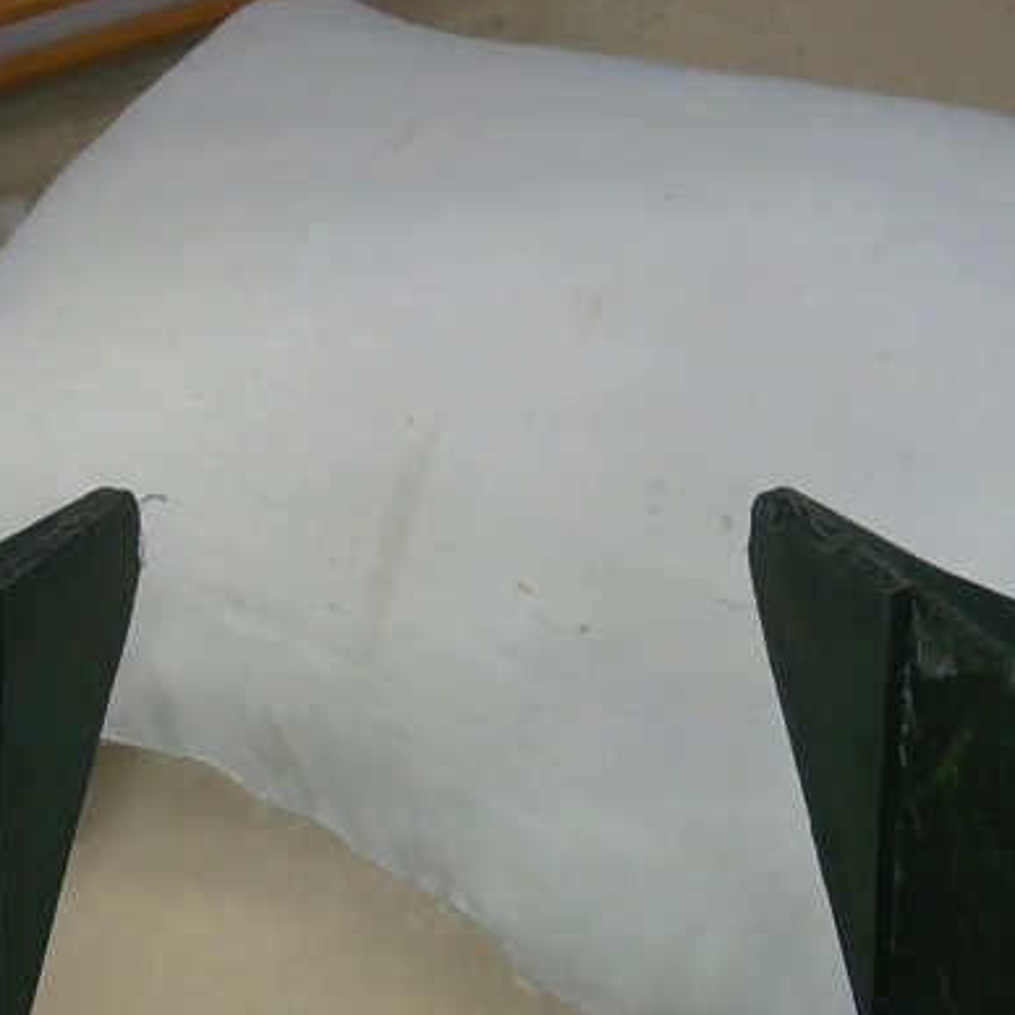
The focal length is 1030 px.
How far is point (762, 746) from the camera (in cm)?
23.4
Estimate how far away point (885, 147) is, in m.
0.30
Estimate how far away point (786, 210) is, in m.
0.28
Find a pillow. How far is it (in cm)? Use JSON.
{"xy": [448, 336], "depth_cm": 27.9}
